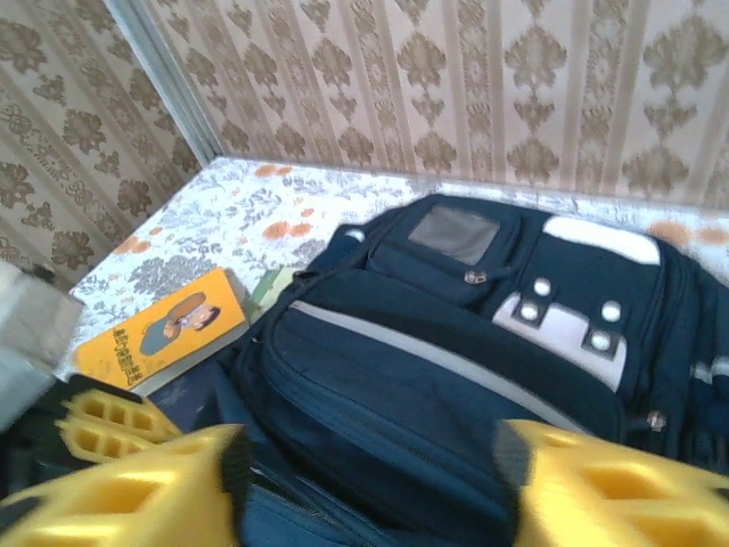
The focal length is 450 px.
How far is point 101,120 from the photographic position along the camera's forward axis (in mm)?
740

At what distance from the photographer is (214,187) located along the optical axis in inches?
31.44

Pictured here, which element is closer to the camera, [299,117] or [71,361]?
[71,361]

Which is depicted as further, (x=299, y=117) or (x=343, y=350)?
(x=299, y=117)

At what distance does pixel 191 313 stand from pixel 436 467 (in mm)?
413

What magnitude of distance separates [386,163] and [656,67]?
384 mm

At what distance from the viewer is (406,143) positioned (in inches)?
26.67

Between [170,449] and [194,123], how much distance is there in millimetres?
900

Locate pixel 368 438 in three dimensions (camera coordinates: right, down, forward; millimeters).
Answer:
(0, 94, 254)

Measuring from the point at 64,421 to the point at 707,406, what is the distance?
1.342 ft

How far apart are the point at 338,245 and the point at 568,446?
419 mm

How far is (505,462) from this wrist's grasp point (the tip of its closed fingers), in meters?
0.027

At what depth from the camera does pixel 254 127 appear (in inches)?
32.30

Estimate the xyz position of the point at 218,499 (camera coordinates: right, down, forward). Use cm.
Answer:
(-2.6, 4.0, 7.8)

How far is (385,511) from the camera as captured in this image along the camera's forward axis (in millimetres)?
240

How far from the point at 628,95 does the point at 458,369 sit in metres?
0.399

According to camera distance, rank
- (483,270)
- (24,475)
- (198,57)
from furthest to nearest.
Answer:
(198,57), (483,270), (24,475)

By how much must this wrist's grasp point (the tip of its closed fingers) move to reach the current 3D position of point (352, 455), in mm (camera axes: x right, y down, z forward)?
(-10, 69, 162)

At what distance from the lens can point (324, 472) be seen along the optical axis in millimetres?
256

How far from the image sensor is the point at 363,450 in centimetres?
25.4

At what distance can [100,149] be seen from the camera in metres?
0.749

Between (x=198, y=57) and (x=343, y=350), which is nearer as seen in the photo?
(x=343, y=350)

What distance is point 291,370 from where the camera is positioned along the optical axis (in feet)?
0.909

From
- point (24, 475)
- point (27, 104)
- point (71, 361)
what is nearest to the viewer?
point (24, 475)

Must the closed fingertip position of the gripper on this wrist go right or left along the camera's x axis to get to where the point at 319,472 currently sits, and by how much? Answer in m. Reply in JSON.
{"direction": "left", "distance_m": 0.029}

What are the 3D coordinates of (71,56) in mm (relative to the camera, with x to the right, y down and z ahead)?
(-460, -336, 682)

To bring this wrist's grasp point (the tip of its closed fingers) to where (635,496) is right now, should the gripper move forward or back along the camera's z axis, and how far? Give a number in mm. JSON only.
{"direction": "back", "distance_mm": 22}
